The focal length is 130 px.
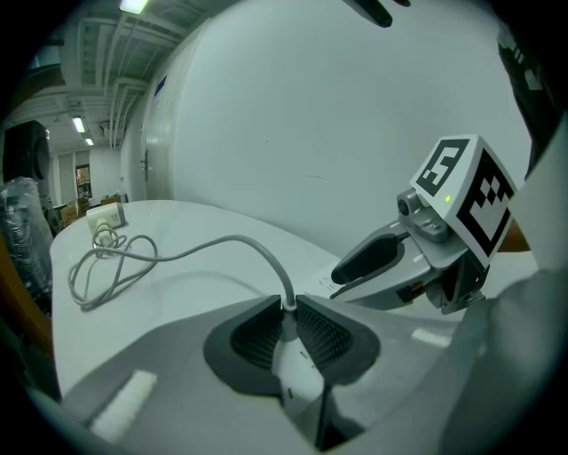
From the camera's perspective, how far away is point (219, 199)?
503 millimetres

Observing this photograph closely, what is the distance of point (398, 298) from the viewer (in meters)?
0.083

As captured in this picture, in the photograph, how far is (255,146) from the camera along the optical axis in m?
0.375

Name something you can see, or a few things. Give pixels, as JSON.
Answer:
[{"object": "white plug", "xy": [288, 355]}]

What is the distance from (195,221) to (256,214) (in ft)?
0.628

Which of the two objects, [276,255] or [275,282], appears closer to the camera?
[275,282]

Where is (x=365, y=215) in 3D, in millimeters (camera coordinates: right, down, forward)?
(193, -32, 301)

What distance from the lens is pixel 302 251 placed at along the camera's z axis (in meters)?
0.300

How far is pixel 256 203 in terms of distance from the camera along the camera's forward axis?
43.1 cm

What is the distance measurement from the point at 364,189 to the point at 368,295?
270mm

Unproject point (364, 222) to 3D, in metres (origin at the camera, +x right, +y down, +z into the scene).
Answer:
(0.193, -0.014, 0.306)

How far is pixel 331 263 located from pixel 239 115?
53.3cm

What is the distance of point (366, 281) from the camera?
107mm

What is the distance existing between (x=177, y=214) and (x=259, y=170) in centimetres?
31.7

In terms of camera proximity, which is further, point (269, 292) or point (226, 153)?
point (226, 153)

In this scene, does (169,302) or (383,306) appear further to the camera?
(169,302)

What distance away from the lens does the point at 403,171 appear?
9.27 inches

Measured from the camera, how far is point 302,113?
292 mm
